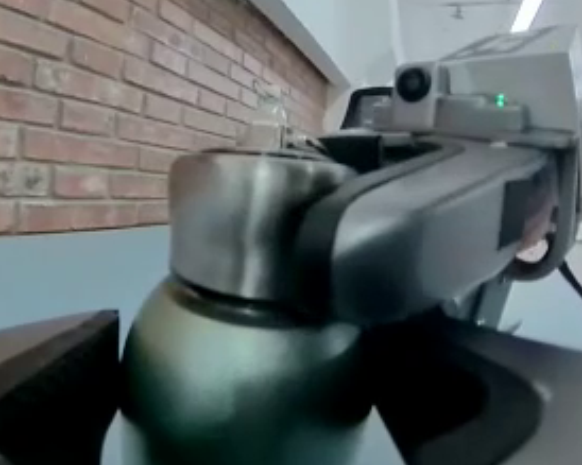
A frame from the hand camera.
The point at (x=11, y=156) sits 35.6 cm from the camera.
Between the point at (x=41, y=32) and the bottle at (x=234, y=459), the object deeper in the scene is the point at (x=41, y=32).
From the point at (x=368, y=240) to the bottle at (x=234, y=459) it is 7.7 cm.
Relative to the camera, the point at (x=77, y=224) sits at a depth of 48.4 cm.
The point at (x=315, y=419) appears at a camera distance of 9.1 cm.
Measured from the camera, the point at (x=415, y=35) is 328.3 cm away.
